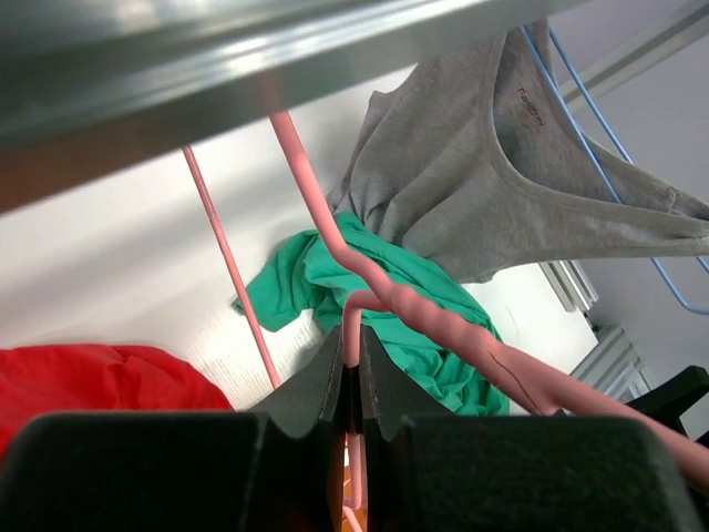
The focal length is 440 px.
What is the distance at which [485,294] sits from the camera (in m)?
0.65

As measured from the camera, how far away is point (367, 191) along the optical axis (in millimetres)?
527

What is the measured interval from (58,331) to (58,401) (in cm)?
7.9

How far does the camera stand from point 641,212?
320 millimetres

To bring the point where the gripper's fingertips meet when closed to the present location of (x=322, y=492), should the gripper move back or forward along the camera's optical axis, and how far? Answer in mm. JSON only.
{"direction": "back", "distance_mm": 85}

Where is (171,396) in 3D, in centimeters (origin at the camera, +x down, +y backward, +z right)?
(11.5, -40.4, -17.4)

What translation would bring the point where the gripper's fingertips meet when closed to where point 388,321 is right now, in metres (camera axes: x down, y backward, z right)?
(0.038, -0.337, 0.037)

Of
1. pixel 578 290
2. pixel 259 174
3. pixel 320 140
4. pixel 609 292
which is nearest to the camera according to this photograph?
pixel 259 174

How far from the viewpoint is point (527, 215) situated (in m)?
0.40

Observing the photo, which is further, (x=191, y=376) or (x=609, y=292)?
(x=609, y=292)

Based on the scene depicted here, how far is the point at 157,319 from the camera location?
0.46 meters

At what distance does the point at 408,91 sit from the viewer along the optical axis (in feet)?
1.39

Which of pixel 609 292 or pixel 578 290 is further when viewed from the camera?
pixel 609 292

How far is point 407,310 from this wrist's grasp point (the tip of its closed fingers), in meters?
0.05

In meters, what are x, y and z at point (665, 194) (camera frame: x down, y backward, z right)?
(-0.057, -0.312, 0.224)

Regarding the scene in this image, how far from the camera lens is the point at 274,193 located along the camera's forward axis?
0.54 m

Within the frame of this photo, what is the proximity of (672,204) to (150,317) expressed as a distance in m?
0.48

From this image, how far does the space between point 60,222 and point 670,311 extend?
32.88 inches

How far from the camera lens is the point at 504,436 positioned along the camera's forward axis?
0.106 feet

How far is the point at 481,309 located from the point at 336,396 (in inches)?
19.57

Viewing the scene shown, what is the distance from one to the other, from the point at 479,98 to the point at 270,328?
32.5 centimetres

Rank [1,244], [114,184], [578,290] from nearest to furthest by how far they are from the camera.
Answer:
1. [1,244]
2. [114,184]
3. [578,290]

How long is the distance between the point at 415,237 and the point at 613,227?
20.6 cm

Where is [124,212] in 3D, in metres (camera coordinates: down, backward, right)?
(-0.065, -0.466, -0.251)

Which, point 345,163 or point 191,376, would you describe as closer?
point 191,376

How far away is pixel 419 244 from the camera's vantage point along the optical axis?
49.9cm

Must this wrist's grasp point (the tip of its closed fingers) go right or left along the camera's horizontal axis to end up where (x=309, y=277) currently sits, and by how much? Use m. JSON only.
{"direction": "left", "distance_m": 0.048}
